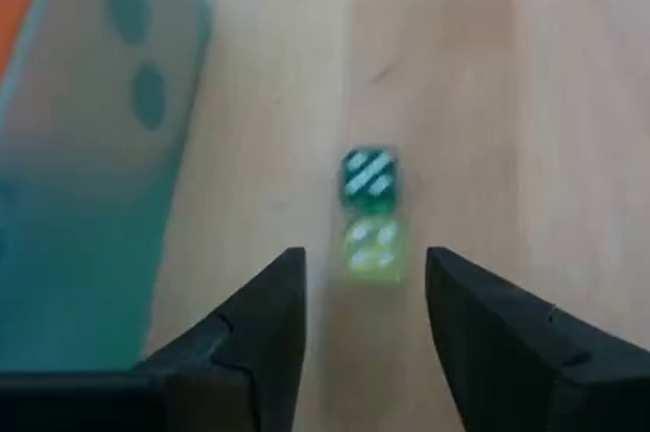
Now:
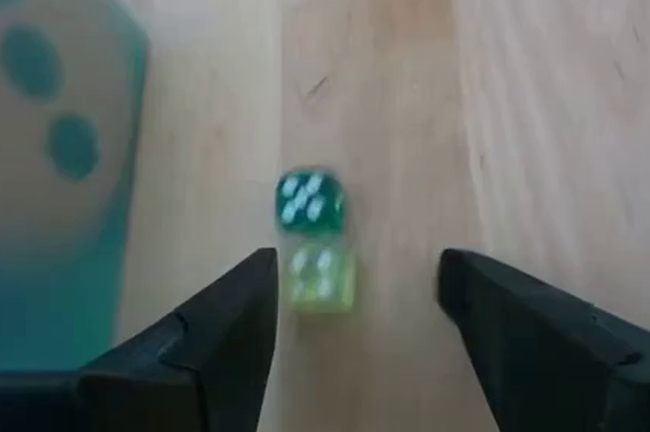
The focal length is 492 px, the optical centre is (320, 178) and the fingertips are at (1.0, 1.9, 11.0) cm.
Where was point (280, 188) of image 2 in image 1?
[346, 161]
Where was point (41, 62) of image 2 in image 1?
[136, 10]
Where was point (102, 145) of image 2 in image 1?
[169, 99]
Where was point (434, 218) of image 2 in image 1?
[484, 210]
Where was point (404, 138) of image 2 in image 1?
[461, 133]
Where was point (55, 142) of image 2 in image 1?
[138, 90]
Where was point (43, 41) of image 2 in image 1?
out of view
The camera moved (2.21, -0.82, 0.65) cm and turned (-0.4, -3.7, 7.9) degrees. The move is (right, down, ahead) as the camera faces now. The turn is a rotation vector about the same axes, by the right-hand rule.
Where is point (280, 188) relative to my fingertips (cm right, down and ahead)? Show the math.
In image 1: (346, 161)
Lens distortion: small
Corrected for the turn = (346, 161) rotated by (0.4, 3.7, -7.9) degrees = (375, 152)
Disparity in x = 375 − 280 = 95 px
Pixels from centre = 375 − 320 = 55 px
Depth = (focal length × move right − pixels from centre × move ahead) / disparity = (492 × 2.21 − 55 × 0.65) / 95 = (1087.32 − 35.75) / 95 = 1051.57 / 95 = 11.1 cm
Right of the camera = (x − centre x) × depth / focal length = (280 − 320) × 11.1 / 492 = -0.9 cm
Down from the camera = (y − centre y) × depth / focal length = (188 − 178) × 11.1 / 492 = 0.2 cm
Offset = (right, down, depth) − fingertips = (-0.9, 0.2, 11.1) − (1.0, 1.9, 11.0) = (-1.9, -1.7, 0.1) cm
If I closed now, would that point be between the fingertips? maybe
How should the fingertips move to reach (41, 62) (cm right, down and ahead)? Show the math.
In image 1: (136, 10)
Lens distortion: small
Corrected for the turn = (136, 10) rotated by (0.4, 3.7, -7.9) degrees = (150, 34)
Disparity in x = 150 − 41 = 109 px
Pixels from centre = 150 − 320 = -170 px
Depth = (focal length × move right − pixels from centre × move ahead) / disparity = (492 × 2.21 − (-170) × 0.65) / 109 = (1087.32 − (-110.5)) / 109 = 1197.82 / 109 = 11.0 cm
Right of the camera = (x − centre x) × depth / focal length = (41 − 320) × 11.0 / 492 = -6.2 cm
Down from the camera = (y − centre y) × depth / focal length = (62 − 178) × 11.0 / 492 = -2.6 cm
Offset = (right, down, depth) − fingertips = (-6.2, -2.6, 11.0) − (1.0, 1.9, 11.0) = (-7.2, -4.5, 0.0) cm
If I closed now, would that point be between the fingertips? no
